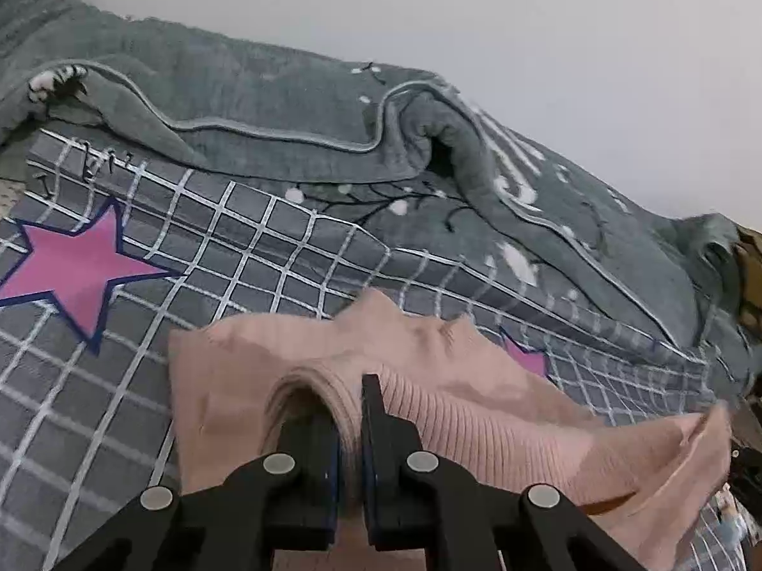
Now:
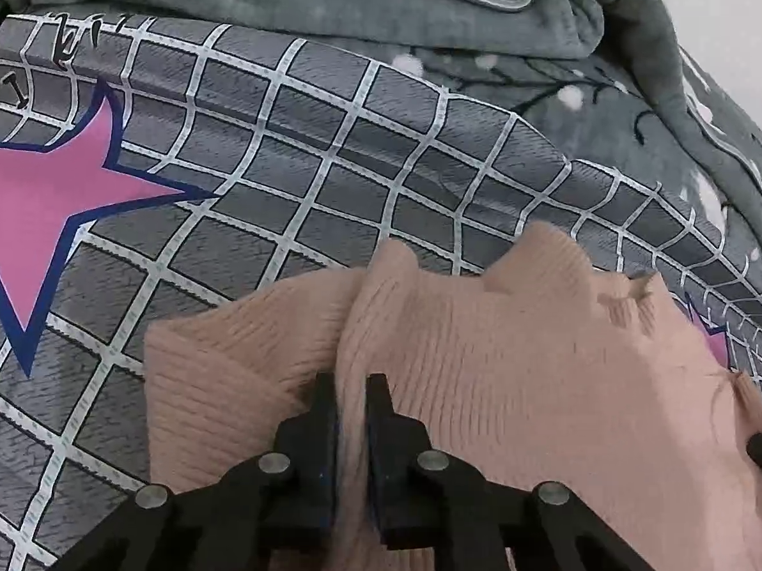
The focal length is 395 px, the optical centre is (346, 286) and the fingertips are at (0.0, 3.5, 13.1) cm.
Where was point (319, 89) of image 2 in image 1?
[242, 216]
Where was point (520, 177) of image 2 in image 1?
[359, 262]
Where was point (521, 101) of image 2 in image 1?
[365, 213]
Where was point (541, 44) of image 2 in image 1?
[380, 175]
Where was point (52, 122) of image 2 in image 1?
[72, 214]
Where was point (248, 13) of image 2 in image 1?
[202, 159]
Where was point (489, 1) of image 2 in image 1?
[349, 147]
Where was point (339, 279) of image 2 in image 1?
[253, 319]
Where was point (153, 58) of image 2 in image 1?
[147, 188]
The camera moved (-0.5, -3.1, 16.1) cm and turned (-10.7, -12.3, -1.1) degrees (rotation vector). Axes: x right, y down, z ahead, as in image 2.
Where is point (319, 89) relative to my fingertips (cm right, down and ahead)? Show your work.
In image 1: (242, 216)
Lens distortion: too large to triangulate
Depth: about 18.2 cm
Right of the camera: about -1.3 cm
Down from the camera: about -10.0 cm
From the fingertips = (right, down, depth) - fingertips = (-1.3, -10.0, 18.2) - (0.0, 3.5, 13.1) = (-1.3, -13.5, 5.1) cm
Between the fingers? no
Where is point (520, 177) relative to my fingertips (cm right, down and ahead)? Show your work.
In image 1: (359, 262)
Lens distortion: too large to triangulate
Depth: about 20.7 cm
Right of the camera: about 10.1 cm
Down from the camera: about -6.4 cm
From the fingertips = (right, down, depth) - fingertips = (10.1, -6.4, 20.7) - (0.0, 3.5, 13.1) = (10.1, -9.9, 7.6) cm
Between the fingers? no
